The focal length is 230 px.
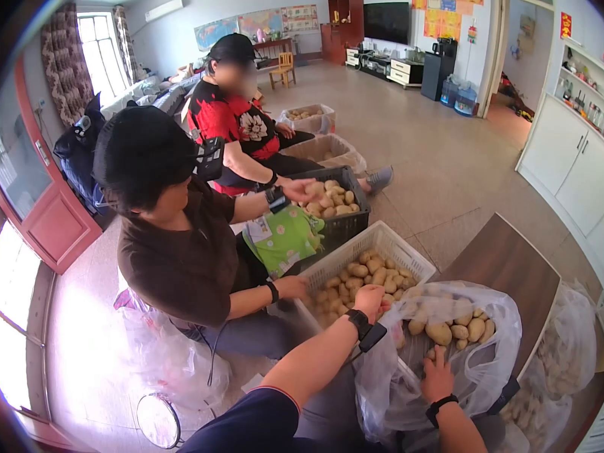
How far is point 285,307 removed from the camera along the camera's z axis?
101.9cm

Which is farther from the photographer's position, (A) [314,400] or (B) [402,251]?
(B) [402,251]

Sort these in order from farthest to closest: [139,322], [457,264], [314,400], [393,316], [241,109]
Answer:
[241,109] → [457,264] → [139,322] → [393,316] → [314,400]

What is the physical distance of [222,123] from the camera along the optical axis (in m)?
0.84

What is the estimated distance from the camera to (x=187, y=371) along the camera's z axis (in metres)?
0.68

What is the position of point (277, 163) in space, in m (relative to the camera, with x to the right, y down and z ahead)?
(-0.139, -0.344, 1.238)

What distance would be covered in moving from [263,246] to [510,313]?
2.827ft

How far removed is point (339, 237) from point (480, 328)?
688 millimetres

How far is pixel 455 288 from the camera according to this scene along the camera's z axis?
2.131ft

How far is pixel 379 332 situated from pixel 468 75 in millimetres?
3497

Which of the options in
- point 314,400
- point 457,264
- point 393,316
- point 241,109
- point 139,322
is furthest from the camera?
point 241,109

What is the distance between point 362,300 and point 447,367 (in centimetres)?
35.5

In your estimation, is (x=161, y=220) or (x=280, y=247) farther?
(x=280, y=247)

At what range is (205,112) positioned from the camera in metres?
0.81

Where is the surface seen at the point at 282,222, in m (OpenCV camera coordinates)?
(-0.069, -0.015, 0.810)

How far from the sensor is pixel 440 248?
3.735ft

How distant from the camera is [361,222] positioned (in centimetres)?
100.1

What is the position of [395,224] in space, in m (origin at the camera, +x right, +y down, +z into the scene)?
(0.535, -0.017, 1.257)

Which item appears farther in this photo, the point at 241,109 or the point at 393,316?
the point at 241,109

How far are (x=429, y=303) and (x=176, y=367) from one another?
3.207ft

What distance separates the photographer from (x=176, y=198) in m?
0.43

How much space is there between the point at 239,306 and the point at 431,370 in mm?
563

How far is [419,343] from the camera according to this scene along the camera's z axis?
59.8 cm
